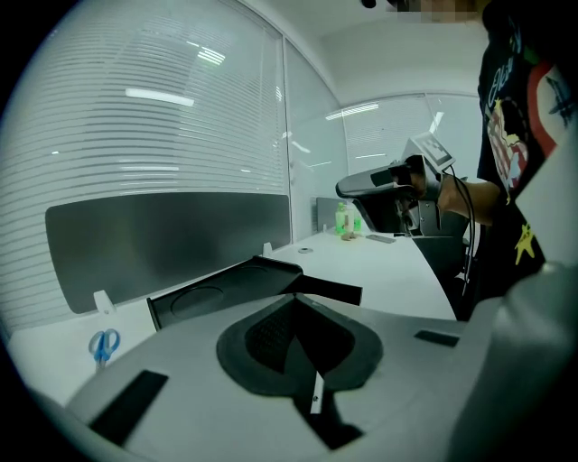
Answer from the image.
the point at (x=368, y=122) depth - 1.318 meters
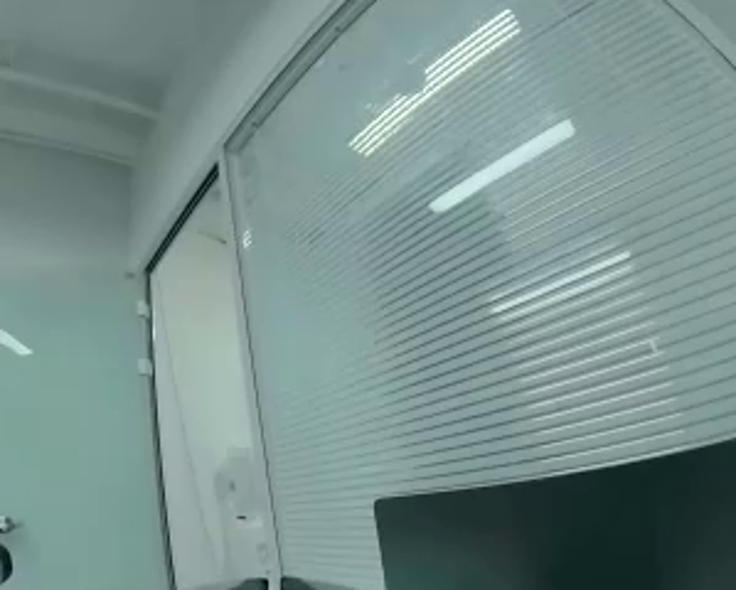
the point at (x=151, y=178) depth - 1.952 meters
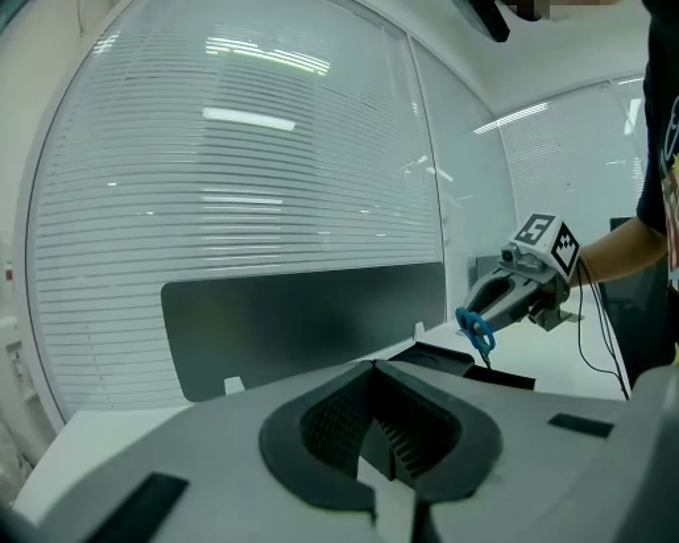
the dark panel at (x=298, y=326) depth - 0.424 meters
